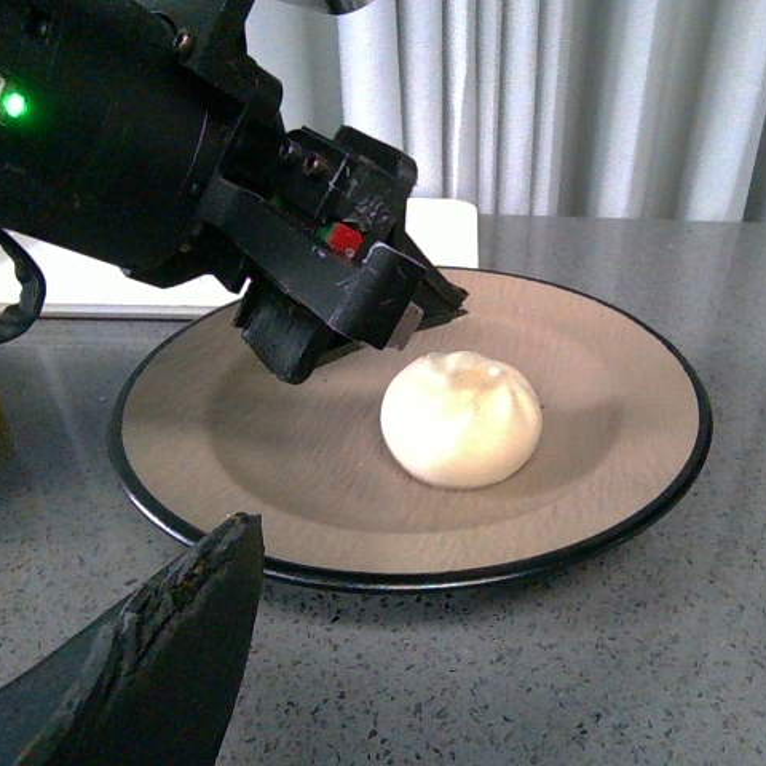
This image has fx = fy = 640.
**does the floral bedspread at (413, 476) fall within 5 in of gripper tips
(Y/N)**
Not in the image.

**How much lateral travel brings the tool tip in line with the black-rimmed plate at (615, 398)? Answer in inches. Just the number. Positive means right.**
+2.3

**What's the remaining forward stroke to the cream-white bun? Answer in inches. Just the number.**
4.0

